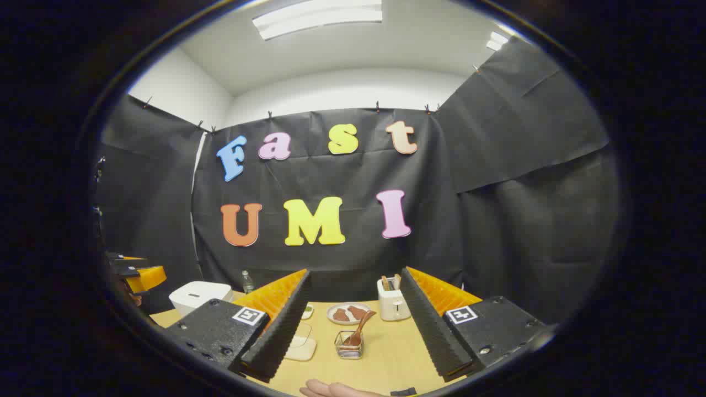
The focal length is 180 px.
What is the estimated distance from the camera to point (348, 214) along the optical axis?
1026 millimetres

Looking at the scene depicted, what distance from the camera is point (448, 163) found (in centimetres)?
104.5

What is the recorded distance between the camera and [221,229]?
3.119 ft

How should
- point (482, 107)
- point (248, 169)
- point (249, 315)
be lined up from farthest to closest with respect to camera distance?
point (248, 169), point (482, 107), point (249, 315)

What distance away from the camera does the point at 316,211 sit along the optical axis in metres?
1.034

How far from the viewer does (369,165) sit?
109.2cm

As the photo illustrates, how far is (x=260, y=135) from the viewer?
112.5 centimetres

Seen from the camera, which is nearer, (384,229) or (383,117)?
(384,229)

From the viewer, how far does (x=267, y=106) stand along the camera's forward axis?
5.185ft

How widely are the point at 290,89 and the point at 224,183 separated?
4.994 feet

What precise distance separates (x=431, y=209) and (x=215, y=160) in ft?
5.382

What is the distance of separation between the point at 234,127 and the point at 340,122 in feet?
3.038

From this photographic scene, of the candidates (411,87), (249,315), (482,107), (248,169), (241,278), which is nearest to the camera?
(249,315)

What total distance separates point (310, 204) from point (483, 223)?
101.6 cm

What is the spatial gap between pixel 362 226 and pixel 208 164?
52.70 inches

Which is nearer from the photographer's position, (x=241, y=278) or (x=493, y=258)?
(x=493, y=258)

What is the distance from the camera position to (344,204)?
104.7 centimetres

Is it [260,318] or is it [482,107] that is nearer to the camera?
[260,318]

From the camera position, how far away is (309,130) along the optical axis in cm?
115.3

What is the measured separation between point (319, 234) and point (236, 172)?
791 mm

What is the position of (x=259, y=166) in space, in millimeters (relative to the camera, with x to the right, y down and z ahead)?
(-648, -272, 1076)

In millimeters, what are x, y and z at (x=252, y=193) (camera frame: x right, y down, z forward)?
(-663, -58, 1032)

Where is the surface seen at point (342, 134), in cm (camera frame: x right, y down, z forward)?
(-7.9, -53.3, 115.4)
